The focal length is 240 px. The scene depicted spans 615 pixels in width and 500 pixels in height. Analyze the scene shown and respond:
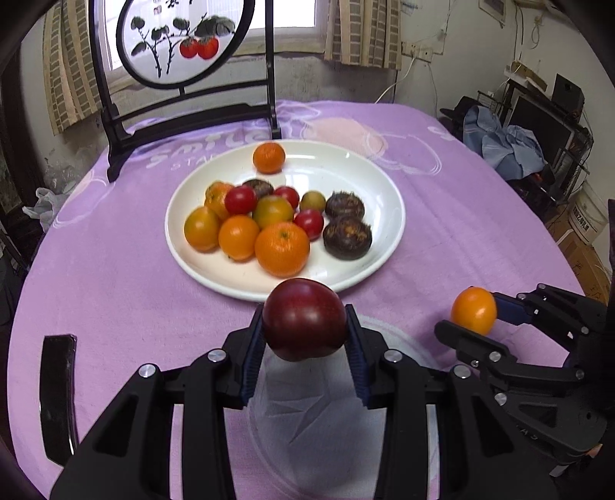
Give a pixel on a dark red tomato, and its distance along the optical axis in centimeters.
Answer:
(304, 318), 9.2 centimeters

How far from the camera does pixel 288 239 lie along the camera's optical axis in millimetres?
183

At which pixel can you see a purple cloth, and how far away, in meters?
(461, 231), 0.255 meters

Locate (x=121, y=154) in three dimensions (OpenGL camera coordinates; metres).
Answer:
(-0.388, 0.210, -0.360)

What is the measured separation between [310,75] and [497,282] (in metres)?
1.060

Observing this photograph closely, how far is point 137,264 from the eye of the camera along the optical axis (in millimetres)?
214

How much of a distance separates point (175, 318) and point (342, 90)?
1146 mm

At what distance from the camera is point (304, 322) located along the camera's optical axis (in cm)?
9.1

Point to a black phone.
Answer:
(58, 392)

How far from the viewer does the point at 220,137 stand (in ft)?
1.304

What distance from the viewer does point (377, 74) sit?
854 mm

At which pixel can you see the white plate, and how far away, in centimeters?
(379, 185), 27.0 centimeters

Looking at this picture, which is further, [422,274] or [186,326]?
[422,274]

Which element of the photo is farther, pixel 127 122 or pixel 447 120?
pixel 447 120

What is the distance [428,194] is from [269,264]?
24.9 centimetres

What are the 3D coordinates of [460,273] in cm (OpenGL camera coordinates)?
(17.2, -2.2, -21.8)

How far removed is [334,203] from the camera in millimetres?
239

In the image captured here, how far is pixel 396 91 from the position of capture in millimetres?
917

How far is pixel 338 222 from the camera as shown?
21.2cm

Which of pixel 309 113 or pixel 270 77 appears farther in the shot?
pixel 309 113

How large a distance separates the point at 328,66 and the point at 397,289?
3.471ft
